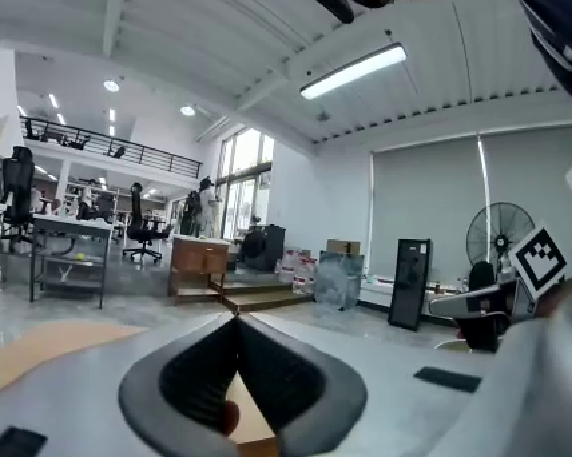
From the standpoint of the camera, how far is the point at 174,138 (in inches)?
203.82

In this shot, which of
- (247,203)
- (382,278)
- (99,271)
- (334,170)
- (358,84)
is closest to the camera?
(99,271)

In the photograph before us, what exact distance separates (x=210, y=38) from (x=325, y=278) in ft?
11.50

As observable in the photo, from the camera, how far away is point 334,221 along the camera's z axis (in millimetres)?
3823

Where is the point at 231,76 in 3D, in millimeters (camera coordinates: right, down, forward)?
(-634, -2049, 2230)

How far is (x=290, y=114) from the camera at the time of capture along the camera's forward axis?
3157mm

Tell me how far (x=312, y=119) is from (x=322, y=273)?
2.56 m

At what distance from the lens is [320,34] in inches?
63.30

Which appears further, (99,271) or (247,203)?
(247,203)

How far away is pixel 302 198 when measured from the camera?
172.91 inches

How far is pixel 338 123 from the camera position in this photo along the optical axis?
10.989 feet

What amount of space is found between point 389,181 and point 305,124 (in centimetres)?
176.9

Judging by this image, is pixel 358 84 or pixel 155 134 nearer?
pixel 358 84

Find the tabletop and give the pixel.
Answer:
(56, 342)

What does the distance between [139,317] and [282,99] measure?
3357mm

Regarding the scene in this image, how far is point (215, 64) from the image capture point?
1.96 meters

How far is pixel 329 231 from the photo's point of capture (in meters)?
3.87

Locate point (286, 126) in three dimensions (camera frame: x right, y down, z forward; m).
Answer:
(0.071, -1.878, 3.506)
